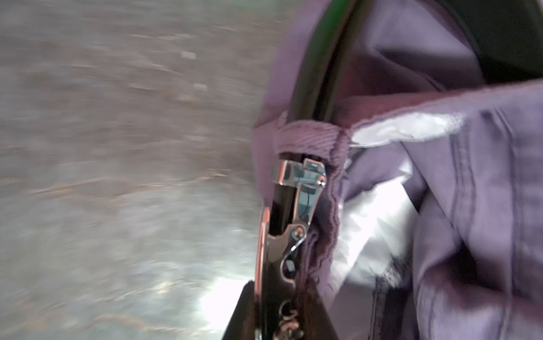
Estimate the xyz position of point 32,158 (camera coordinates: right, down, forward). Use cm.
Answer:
(-19.9, -1.0, 20.0)

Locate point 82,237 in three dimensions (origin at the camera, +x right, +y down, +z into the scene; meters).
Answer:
(-0.156, 0.052, 0.200)

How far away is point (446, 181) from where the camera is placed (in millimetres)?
131

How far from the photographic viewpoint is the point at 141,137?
20.4 cm

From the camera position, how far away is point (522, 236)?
0.12 metres

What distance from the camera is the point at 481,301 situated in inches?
4.62

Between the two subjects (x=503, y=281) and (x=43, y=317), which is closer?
(x=503, y=281)

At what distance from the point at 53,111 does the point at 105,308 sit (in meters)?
0.16

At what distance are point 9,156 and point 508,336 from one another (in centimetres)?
35.2

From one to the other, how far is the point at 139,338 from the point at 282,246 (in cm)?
20.0

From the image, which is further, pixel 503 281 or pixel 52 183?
pixel 52 183

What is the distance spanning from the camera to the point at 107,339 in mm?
199

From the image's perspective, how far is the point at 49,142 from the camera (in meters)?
0.20

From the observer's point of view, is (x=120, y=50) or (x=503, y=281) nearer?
(x=503, y=281)

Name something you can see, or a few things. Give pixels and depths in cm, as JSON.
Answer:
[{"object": "trousers", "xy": [507, 170], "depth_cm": 12.3}, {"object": "belt", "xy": [496, 9], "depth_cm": 11.2}]

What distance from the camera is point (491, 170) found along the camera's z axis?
0.12 m

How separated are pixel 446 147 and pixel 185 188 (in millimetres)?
191

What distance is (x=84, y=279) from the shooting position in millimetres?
200
